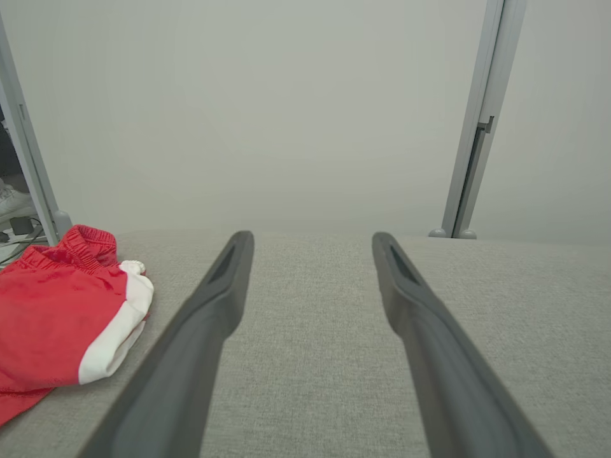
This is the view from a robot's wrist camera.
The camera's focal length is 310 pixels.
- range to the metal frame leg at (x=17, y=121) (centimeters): 73.9
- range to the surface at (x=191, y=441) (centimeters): 6.1
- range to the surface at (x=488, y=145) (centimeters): 63.1
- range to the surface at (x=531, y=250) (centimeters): 40.7
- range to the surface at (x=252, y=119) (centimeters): 66.2
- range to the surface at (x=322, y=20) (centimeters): 56.5
